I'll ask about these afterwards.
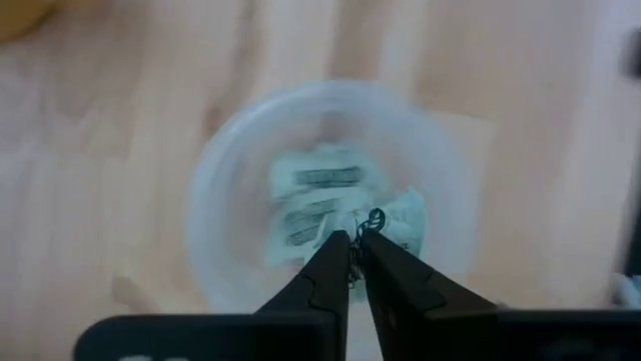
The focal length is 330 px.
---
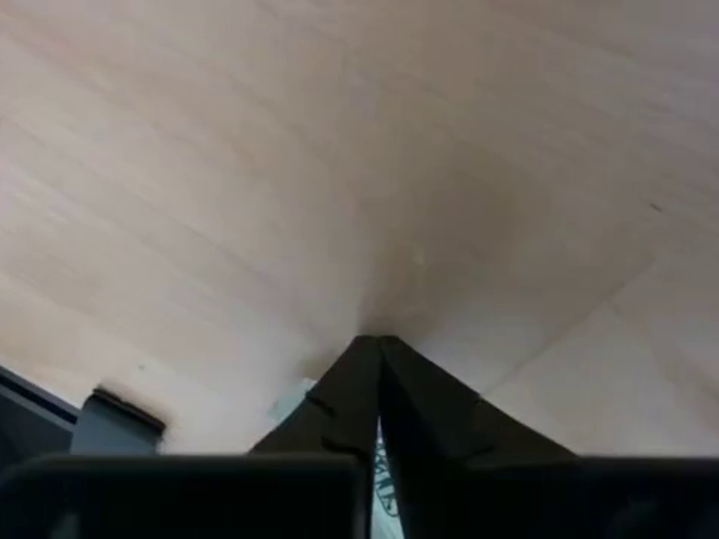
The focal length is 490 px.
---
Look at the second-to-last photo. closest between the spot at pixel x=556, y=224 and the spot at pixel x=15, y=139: The spot at pixel x=15, y=139
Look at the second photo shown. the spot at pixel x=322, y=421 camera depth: 7 cm
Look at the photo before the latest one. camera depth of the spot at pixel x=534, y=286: 20 cm
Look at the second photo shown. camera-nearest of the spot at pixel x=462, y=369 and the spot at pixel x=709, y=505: The spot at pixel x=709, y=505
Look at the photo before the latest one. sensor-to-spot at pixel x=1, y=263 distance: 17 cm
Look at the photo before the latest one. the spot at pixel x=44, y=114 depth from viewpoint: 17 cm
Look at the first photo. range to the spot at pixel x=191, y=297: 18 cm
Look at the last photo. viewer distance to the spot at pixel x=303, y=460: 4 cm
